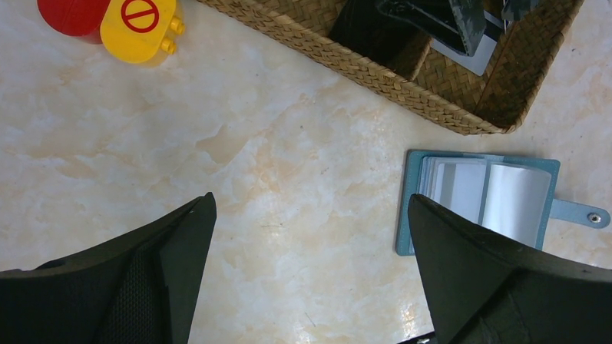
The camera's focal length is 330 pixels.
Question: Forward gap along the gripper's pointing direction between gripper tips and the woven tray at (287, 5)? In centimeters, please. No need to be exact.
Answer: 19 centimetres

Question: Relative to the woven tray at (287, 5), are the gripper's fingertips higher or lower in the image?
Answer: lower

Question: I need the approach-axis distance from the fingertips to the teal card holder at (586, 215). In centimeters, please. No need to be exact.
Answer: 9 centimetres

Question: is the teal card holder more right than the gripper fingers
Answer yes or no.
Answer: yes

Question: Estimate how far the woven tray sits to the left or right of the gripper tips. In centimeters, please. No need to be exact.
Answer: left by 2 centimetres

